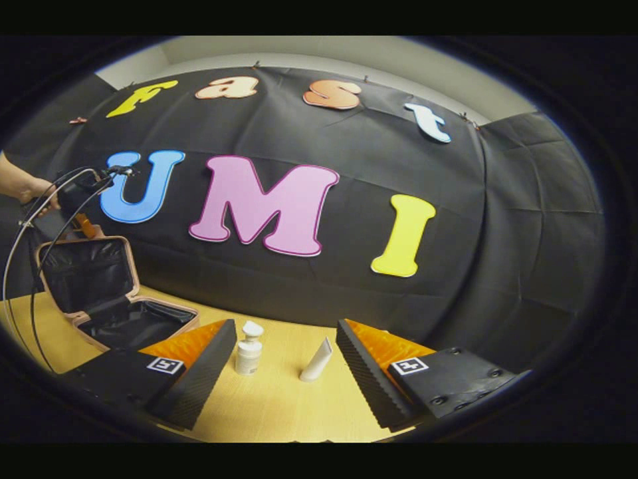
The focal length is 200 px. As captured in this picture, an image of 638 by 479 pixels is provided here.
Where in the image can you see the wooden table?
(273, 405)

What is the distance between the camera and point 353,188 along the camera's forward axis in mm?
533

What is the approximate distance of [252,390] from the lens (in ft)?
0.897

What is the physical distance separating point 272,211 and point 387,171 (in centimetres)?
36.1

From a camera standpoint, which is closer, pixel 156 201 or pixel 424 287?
pixel 156 201

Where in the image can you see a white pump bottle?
(248,349)

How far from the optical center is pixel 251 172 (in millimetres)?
477

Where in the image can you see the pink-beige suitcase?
[90, 286]

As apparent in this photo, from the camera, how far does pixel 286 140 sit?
482mm

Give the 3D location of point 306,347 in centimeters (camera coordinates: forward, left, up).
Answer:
(49.9, 2.3, -34.9)

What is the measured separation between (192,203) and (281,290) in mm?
383

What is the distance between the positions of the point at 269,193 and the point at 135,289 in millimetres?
544

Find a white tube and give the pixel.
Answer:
(318, 359)

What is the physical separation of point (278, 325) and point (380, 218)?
1.597ft

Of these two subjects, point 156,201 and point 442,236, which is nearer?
point 156,201

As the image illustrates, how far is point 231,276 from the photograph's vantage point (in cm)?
52.8

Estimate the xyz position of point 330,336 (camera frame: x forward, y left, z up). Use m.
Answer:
(0.587, -0.050, -0.354)

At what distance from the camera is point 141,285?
1.707 ft

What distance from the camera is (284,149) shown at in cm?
48.5

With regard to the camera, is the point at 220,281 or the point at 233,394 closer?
the point at 233,394

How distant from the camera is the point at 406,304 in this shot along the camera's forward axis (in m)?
0.646
